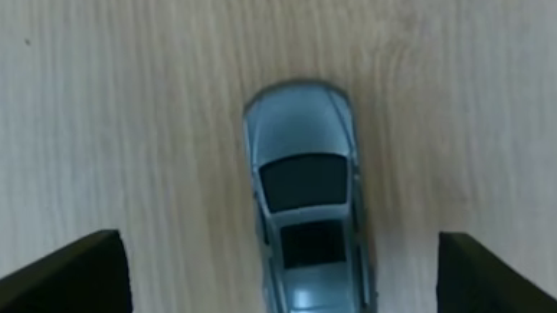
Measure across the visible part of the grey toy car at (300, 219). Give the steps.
Actual span: about 2.4 cm
Endpoints: (257, 225), (362, 213)
Span in the image = sqrt((362 - 257)^2 + (225 - 213)^2) = 106 px
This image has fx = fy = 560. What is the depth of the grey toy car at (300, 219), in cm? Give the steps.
Depth = focal length * actual span / span in the image = 560 * 2.4 / 106 = 12.7 cm
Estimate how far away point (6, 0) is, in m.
0.141
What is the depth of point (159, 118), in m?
0.143
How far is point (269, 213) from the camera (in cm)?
12.3
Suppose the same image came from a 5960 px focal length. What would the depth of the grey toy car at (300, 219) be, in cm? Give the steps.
Depth = focal length * actual span / span in the image = 5960 * 2.4 / 106 = 134.9 cm
